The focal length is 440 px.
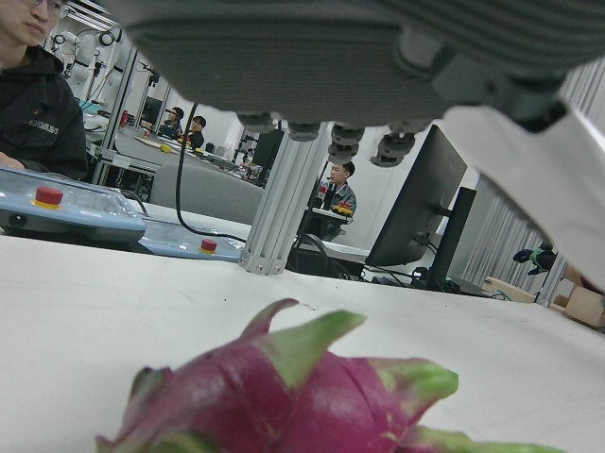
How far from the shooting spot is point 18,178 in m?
0.618

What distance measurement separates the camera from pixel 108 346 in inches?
12.39

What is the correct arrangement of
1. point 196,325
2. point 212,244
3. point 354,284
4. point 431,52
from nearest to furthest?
point 431,52, point 196,325, point 354,284, point 212,244

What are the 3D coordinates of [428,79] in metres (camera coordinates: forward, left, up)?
(0.080, -0.023, 0.027)

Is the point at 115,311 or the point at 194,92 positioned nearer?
the point at 194,92

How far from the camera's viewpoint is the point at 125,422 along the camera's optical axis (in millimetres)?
153

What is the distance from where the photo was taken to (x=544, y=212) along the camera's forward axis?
9.0 centimetres

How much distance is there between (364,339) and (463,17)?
491 millimetres

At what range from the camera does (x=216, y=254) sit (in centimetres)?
81.6

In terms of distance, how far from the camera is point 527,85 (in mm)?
73

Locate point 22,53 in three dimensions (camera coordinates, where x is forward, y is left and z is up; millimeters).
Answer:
(1026, 664, 405)

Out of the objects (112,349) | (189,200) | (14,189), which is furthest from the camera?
(189,200)

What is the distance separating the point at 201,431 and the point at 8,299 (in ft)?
0.896

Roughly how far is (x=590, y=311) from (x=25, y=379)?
5.047 feet

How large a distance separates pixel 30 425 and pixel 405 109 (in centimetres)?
24.2

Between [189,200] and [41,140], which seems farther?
[189,200]

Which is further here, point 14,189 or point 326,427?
point 14,189

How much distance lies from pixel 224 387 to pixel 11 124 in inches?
46.00

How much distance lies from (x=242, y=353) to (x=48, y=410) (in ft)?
0.495

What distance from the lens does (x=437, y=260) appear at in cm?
111.0

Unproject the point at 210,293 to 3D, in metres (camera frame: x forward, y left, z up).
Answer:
(0.487, 0.104, -0.077)

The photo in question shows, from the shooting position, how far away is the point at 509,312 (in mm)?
1064

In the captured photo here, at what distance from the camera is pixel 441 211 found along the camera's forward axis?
113.2 cm
